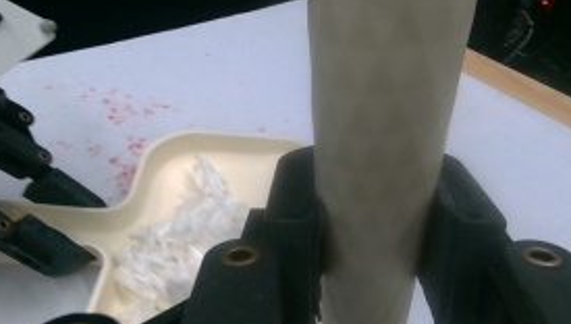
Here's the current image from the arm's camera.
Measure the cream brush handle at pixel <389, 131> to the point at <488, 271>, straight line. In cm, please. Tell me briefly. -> About 3.0 cm.
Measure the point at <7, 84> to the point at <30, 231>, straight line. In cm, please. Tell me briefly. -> About 21.9 cm.
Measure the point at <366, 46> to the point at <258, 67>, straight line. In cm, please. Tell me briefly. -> About 37.8 cm.
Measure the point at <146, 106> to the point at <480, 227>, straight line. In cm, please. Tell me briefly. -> About 33.3 cm.
